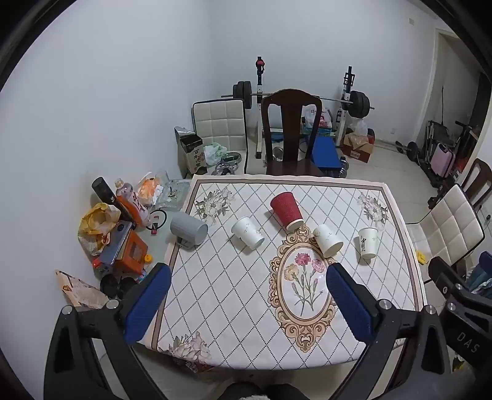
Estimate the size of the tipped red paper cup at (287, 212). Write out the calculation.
Real span ≈ 12.8 cm
Opposite edges: (278, 194), (296, 229)
Span in pixels = √((296 − 278)² + (229 − 194)²) = 39 px
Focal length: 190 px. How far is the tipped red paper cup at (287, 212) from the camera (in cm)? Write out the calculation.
Depth = focal length × real span ÷ span in pixels = 190 × 12.8 ÷ 39 = 62.4 cm
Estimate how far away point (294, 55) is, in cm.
156.3
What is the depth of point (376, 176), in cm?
183.3
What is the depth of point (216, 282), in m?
0.521
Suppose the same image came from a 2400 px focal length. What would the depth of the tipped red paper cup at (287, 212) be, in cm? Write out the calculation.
Depth = focal length × real span ÷ span in pixels = 2400 × 12.8 ÷ 39 = 787.7 cm
